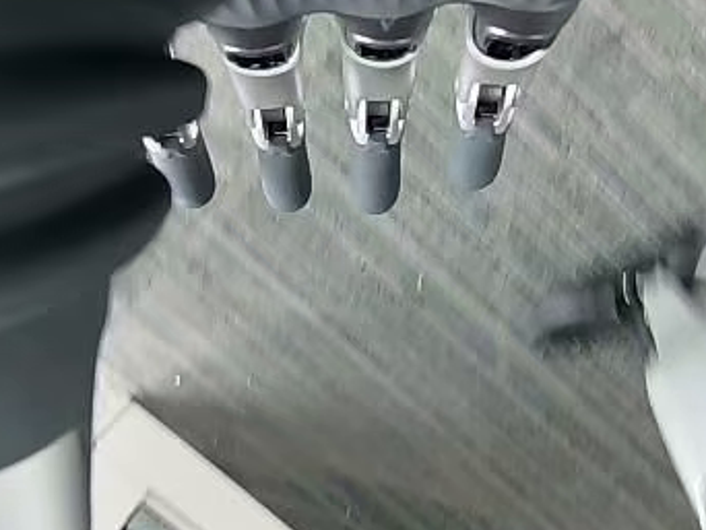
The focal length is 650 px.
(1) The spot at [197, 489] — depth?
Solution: 33 in
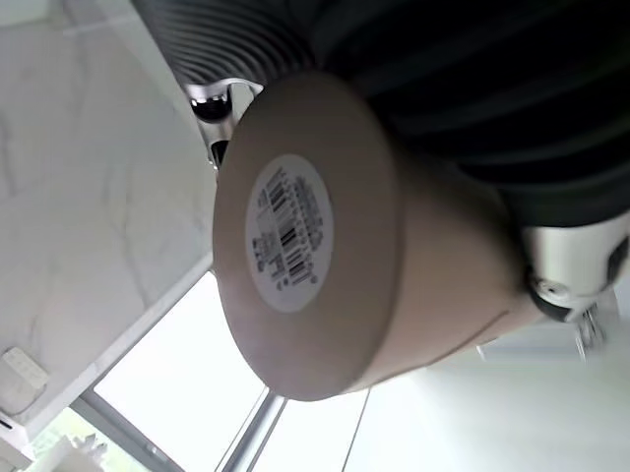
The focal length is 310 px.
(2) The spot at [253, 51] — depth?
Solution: 3 in
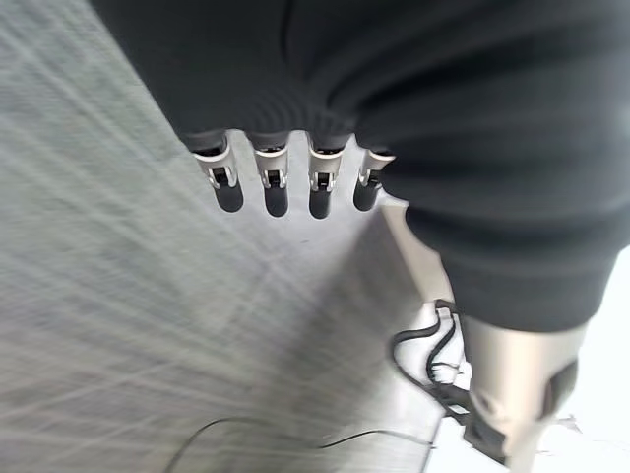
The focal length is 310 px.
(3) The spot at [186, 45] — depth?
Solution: 2 in
